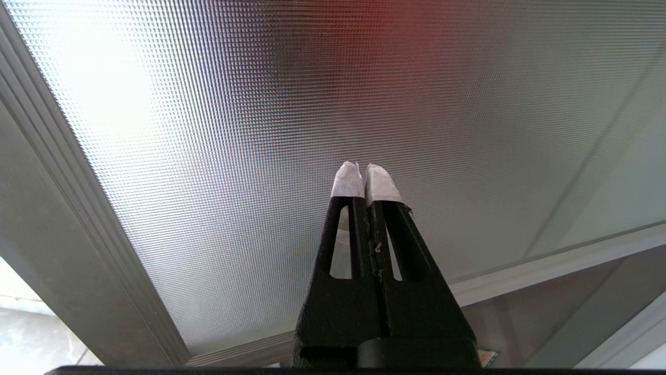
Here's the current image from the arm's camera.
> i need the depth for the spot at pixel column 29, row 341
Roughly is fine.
about 112 centimeters
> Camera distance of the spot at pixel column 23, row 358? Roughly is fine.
about 108 centimeters
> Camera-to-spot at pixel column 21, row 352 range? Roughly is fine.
about 109 centimeters
